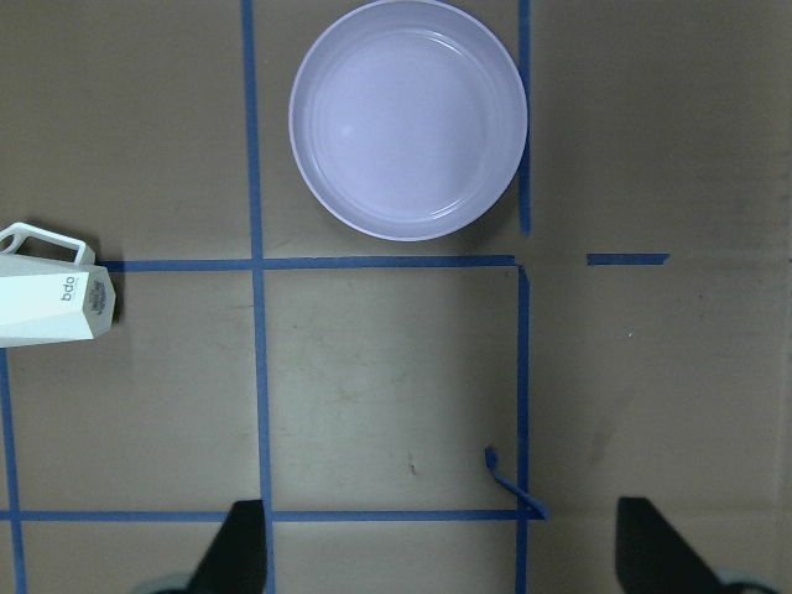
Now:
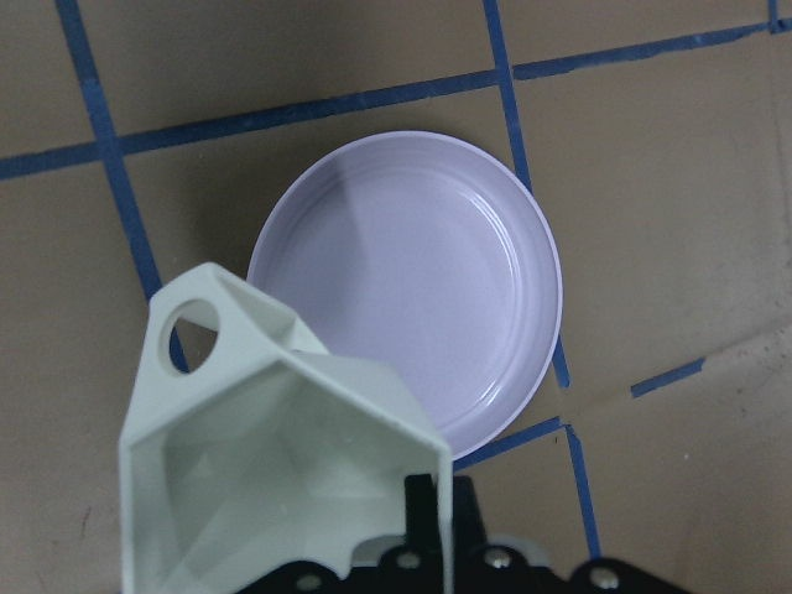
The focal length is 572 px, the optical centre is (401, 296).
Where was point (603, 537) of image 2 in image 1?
[532, 372]
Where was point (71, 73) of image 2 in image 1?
out of view
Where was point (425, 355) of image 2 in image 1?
[414, 170]
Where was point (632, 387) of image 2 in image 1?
[589, 256]
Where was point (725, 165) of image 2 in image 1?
[725, 90]
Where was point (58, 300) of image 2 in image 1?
[200, 70]
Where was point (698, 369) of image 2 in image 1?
[660, 262]
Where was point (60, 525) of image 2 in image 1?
[167, 205]
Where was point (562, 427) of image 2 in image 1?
[515, 266]
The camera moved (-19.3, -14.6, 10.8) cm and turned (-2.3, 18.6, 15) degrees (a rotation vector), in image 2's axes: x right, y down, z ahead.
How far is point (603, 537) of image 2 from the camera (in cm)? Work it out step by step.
In image 1: (532, 372)
Lens distortion: small
Corrected for the turn = (532, 372) rotated by (2.3, -18.6, -15) degrees = (358, 336)
Disparity in x = 358 - 603 = -245 px
Pixels from centre = 358 - 401 = -43 px
Depth = (focal length * move right - pixels from centre * move ahead) / disparity = (572 * (-19.3) - (-43) * 10.8) / (-245) = (-11039.6 - (-464.4)) / (-245) = -10575.2 / (-245) = 43.2 cm
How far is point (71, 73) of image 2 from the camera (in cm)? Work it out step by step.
In image 1: out of view, so can't triangulate
Estimated depth ≈ 28.6 cm
